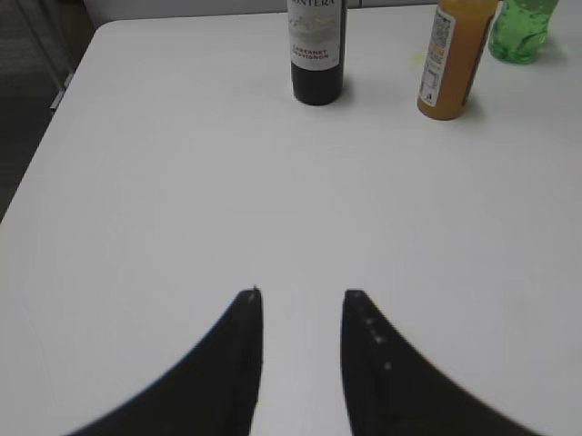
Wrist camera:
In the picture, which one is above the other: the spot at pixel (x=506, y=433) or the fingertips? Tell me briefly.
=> The fingertips appear above the spot at pixel (x=506, y=433) in the picture.
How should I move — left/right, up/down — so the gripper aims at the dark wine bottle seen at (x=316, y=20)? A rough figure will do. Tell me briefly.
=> Shift it 17mm right and 88mm up.
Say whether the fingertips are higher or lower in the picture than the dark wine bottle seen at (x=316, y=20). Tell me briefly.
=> The fingertips are lower in the picture.
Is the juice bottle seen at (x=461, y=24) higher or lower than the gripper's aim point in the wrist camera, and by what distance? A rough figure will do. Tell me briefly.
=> Offset is 83mm up.
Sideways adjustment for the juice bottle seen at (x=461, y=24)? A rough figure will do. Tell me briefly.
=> Best guess: 149mm right.
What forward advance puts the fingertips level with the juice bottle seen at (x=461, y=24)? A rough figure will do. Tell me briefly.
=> 341mm more.
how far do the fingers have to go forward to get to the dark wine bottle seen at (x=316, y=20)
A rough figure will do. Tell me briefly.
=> 368mm ahead.
